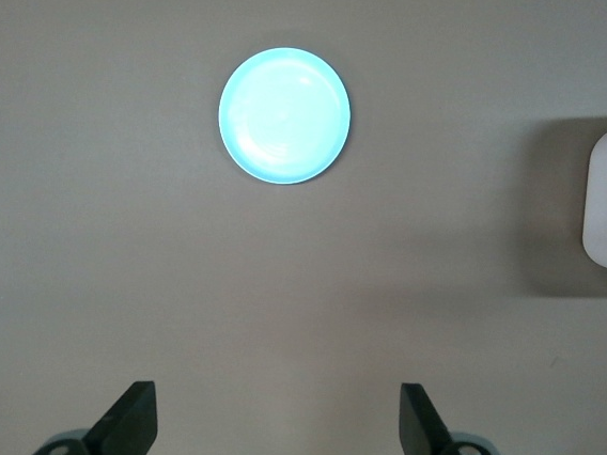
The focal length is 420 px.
Operator: For a two-finger grasp, how wide is the light blue plate, in centimetres?
Robot: About 18.4cm.
Operator: Let me know the depth of the light blue plate. Use centimetres.
Robot: About 58.7cm.
